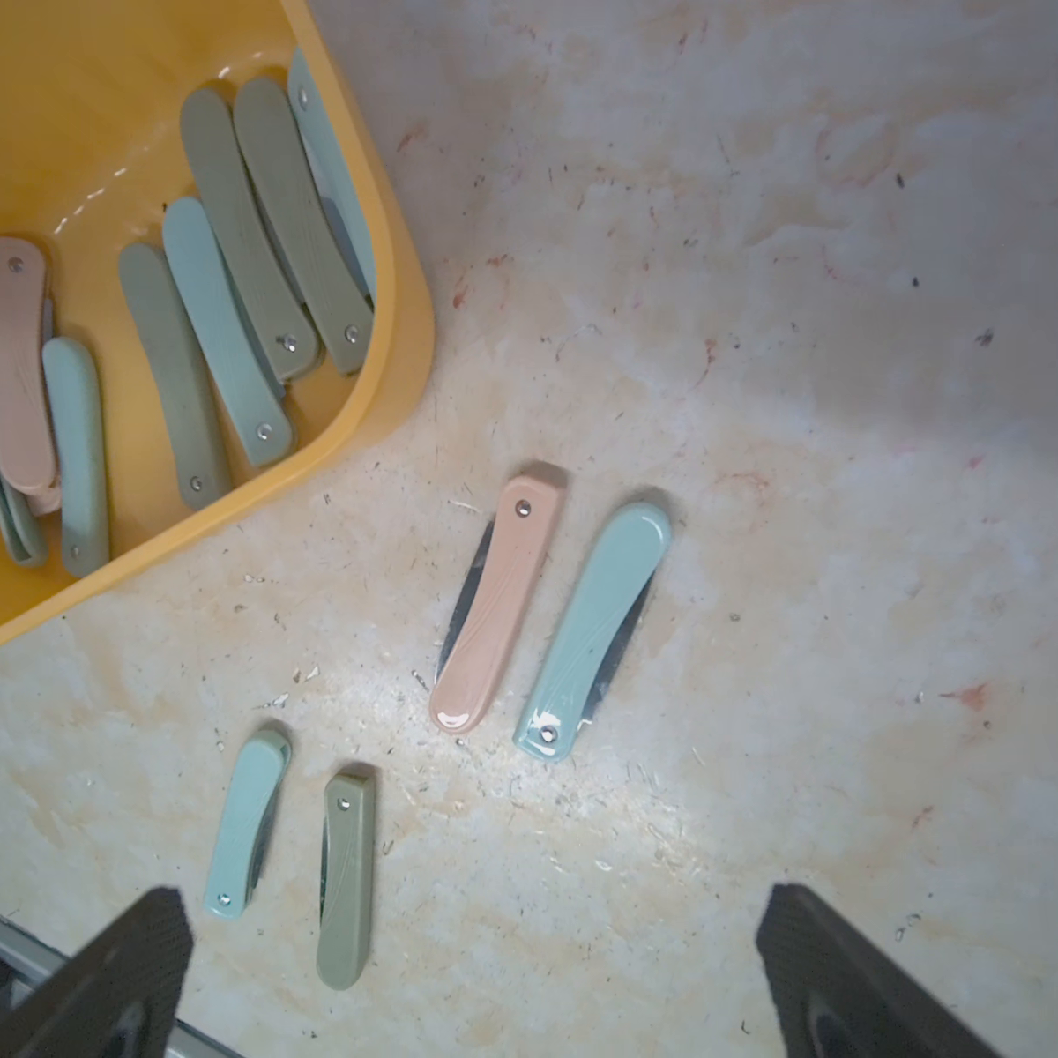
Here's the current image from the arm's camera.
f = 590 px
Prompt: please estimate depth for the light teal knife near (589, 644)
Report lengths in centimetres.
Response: about 21.2cm

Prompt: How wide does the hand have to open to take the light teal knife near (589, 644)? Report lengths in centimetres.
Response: about 2.4cm

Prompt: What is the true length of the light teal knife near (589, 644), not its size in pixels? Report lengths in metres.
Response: about 0.097m

